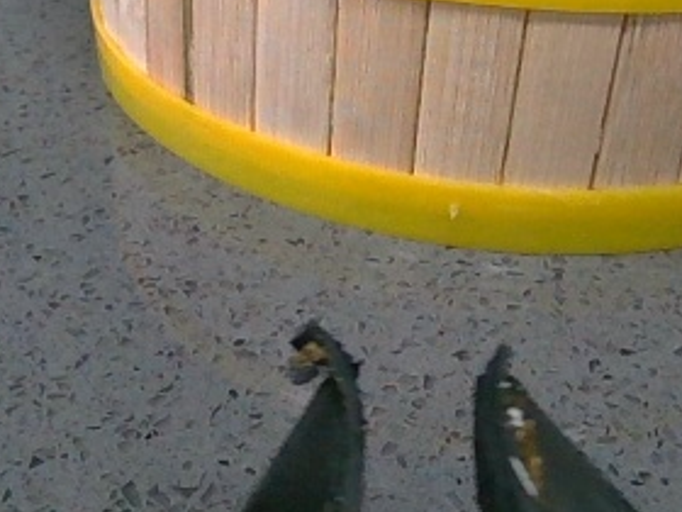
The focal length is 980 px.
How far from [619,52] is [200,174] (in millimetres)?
94

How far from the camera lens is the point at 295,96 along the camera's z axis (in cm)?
19.3

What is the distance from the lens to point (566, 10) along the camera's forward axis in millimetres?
168

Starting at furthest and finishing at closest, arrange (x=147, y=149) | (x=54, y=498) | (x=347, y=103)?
(x=147, y=149)
(x=347, y=103)
(x=54, y=498)

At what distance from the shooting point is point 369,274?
0.19 meters

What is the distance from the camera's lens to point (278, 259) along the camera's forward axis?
0.19 m

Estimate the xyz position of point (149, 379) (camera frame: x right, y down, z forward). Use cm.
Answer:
(-3.2, 2.1, 16.4)

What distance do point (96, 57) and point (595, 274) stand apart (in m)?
0.15

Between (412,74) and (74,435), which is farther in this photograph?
(412,74)

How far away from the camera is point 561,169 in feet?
0.62

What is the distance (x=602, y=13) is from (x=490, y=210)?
0.04 meters

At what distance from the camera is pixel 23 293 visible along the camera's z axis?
0.18 m

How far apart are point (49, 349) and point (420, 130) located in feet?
0.26

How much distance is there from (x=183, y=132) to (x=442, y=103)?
2.49 inches

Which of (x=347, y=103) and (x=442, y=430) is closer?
(x=442, y=430)

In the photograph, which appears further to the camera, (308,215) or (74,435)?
(308,215)

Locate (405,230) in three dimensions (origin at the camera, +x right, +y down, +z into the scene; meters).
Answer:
(0.013, -0.005, 0.200)

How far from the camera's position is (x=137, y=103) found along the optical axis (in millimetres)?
228

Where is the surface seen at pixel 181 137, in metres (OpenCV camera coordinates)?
(-0.036, -0.027, 0.217)

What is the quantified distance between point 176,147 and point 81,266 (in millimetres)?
44

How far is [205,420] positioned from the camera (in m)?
0.16

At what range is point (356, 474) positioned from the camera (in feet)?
0.27

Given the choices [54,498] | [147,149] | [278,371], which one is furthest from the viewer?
[147,149]
